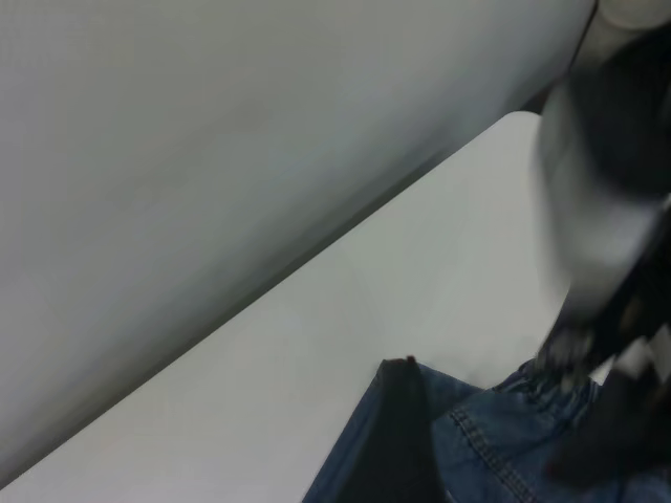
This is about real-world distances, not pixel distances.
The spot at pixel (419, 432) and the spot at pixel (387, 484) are 0.015 m apart.
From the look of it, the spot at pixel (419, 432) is 0.098 m from the camera.
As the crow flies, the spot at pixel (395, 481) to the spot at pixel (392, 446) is 0.009 m.
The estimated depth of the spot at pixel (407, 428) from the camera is 0.099 m.
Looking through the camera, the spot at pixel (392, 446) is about 0.093 m away.
